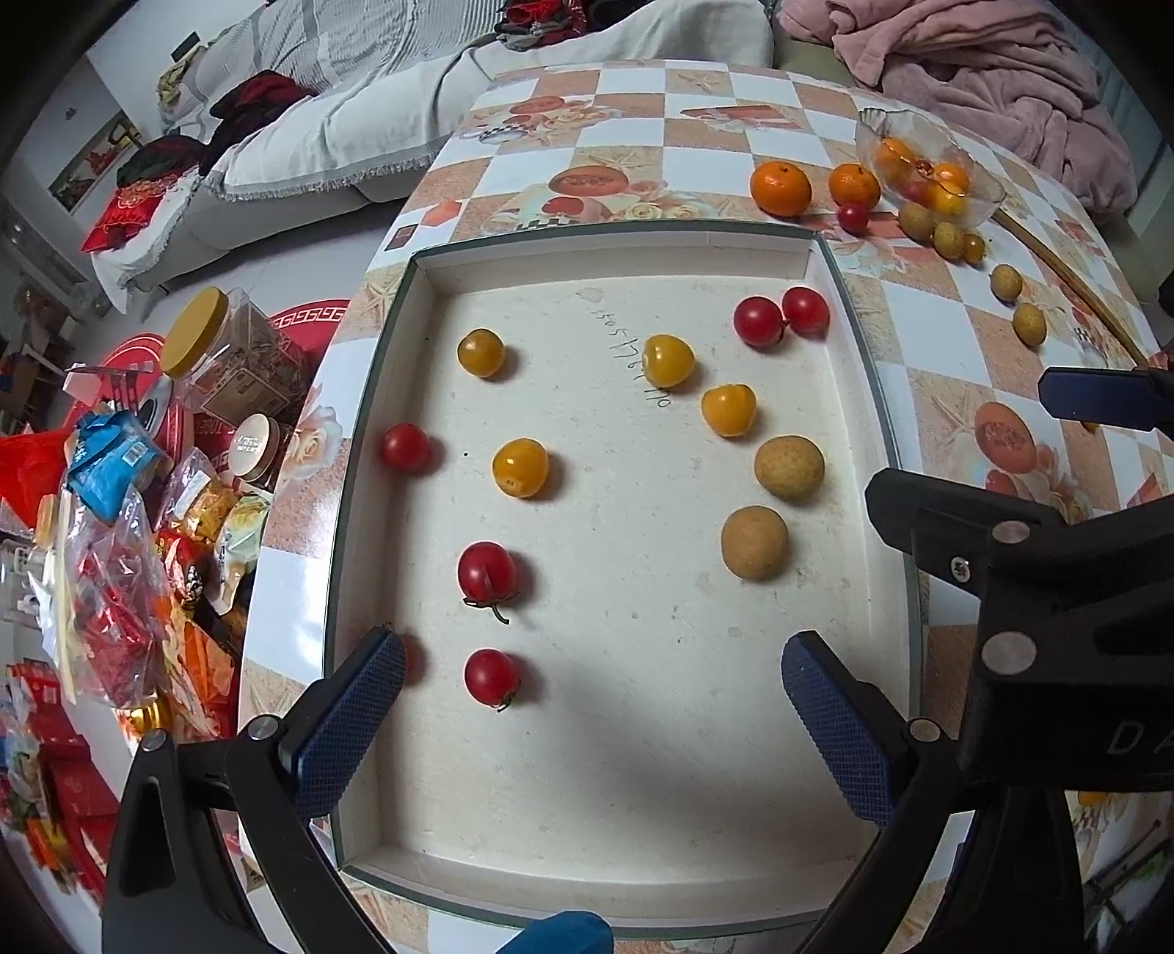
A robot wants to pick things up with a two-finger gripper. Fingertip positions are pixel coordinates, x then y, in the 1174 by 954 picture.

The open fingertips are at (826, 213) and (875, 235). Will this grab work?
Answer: Yes

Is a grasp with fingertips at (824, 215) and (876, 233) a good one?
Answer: Yes

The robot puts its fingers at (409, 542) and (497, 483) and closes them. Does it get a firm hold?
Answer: No

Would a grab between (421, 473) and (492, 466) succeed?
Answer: No

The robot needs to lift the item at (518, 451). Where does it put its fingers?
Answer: [[481, 508], [572, 445]]

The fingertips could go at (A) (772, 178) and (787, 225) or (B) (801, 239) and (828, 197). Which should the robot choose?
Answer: A

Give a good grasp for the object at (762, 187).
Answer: [[721, 199], [829, 202]]

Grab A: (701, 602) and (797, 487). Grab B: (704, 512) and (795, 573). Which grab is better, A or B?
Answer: B

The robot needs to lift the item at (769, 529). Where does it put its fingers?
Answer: [[704, 502], [790, 592]]

